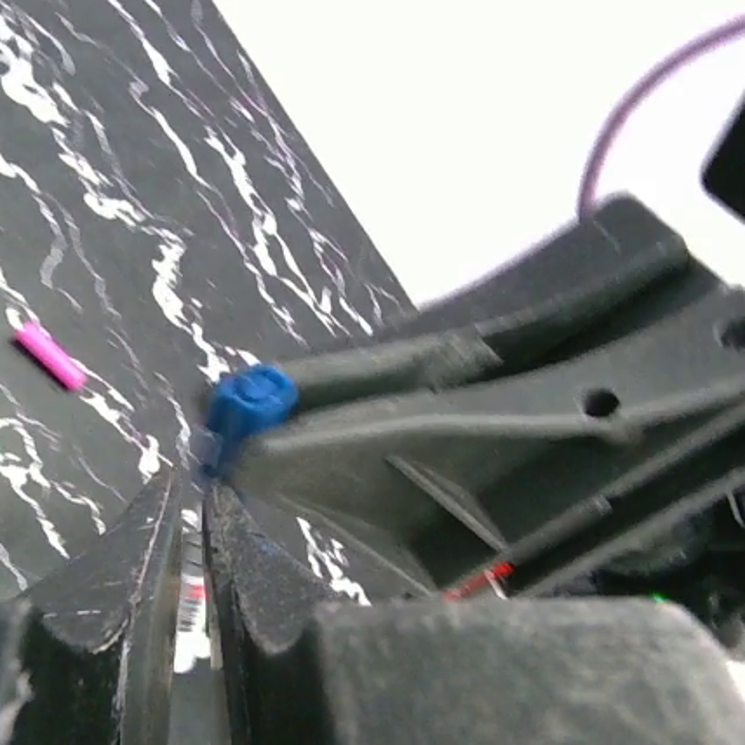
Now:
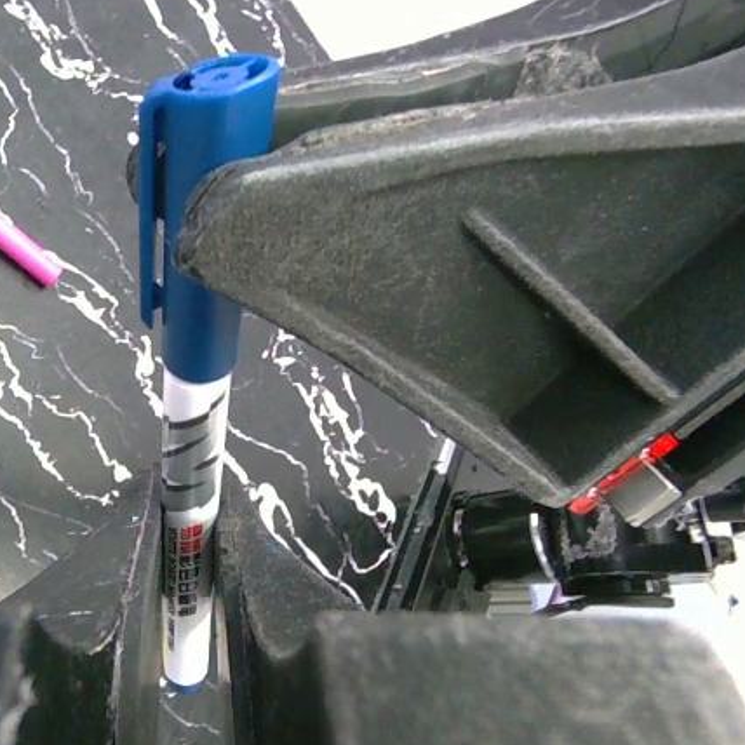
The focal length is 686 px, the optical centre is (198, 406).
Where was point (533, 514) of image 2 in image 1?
hidden
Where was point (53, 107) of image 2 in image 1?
[93, 240]
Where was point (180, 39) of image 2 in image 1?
[209, 185]
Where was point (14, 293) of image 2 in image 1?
[43, 394]
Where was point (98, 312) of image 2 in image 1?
[112, 413]
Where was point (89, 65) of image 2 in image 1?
[127, 205]
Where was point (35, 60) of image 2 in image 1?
[82, 200]
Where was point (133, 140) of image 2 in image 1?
[156, 267]
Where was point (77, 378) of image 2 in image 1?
[89, 470]
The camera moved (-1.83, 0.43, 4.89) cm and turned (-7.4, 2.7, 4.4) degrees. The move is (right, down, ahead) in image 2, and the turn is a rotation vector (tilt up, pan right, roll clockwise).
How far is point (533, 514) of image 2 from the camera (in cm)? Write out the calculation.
In image 1: hidden, so can't triangulate
Depth by eye ≈ 41.2 cm
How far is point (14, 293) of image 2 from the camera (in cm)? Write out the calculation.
In image 1: (43, 394)
Lens distortion: small
Corrected for the turn = (43, 394) rotated by (7.4, -2.7, -4.4) degrees = (3, 318)
Disparity in y = 318 − 293 = 25 px
Pixels from centre = 318 − 406 = -88 px
Depth = (focal length × move down − pixels from centre × move ahead) / disparity = (686 × 0.43 − (-88) × 4.89) / 25 = (294.98 − (-430.32)) / 25 = 725.3 / 25 = 29.0 cm
